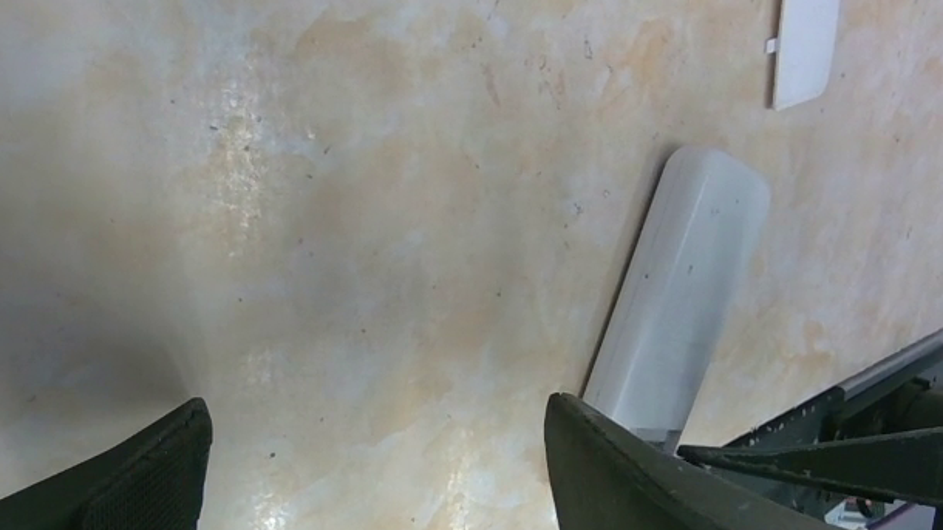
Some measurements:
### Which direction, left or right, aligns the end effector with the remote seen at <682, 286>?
Right, that's it.

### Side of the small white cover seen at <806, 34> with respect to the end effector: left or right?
Right!

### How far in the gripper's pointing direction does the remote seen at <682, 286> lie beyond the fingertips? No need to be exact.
8 cm or so.

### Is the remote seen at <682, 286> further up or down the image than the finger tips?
The remote seen at <682, 286> is further up in the image.

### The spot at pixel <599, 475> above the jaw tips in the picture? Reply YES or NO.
NO.

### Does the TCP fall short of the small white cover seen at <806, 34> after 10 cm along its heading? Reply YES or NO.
YES

